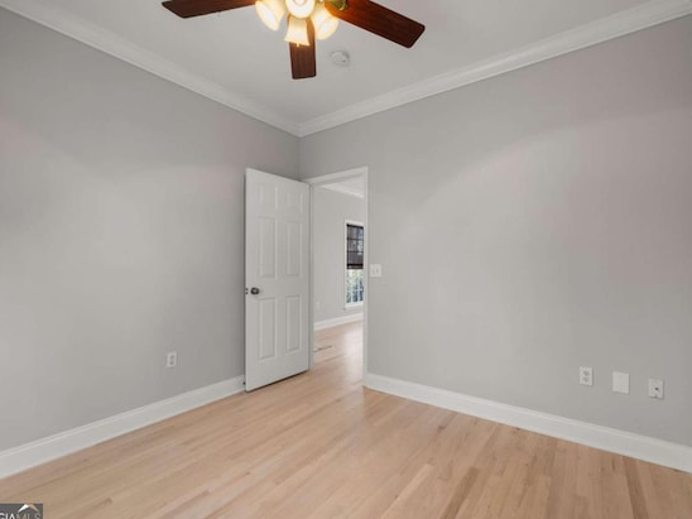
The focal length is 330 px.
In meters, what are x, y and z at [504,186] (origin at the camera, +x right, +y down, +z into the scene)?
(1.21, -0.55, 2.40)

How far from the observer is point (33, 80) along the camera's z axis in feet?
6.82

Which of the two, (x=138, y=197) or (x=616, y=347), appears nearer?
(x=616, y=347)

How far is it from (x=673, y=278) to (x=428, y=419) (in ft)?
6.01

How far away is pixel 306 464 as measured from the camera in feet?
6.44

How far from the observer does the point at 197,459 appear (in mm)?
2059

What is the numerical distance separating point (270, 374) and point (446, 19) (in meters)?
3.22

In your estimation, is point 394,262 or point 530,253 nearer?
point 530,253

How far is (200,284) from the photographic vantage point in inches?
113

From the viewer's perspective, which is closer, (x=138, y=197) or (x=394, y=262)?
(x=138, y=197)

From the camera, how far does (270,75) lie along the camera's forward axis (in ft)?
9.07

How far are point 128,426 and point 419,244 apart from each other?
2.59m

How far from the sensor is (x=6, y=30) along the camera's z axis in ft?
6.54

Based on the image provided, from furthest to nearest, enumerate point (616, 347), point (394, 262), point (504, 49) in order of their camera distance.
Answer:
point (394, 262) → point (504, 49) → point (616, 347)

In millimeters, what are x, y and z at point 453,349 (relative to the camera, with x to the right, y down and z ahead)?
(899, 738, 2639)

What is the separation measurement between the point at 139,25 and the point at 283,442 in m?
2.90

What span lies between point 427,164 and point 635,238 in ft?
5.12

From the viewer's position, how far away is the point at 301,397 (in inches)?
116

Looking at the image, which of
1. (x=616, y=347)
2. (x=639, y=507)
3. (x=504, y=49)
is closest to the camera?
(x=639, y=507)

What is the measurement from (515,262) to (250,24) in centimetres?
243

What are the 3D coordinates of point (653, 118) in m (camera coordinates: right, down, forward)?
(1.86, -0.85, 1.86)

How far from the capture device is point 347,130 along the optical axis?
132 inches

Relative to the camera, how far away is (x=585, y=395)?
81.0 inches
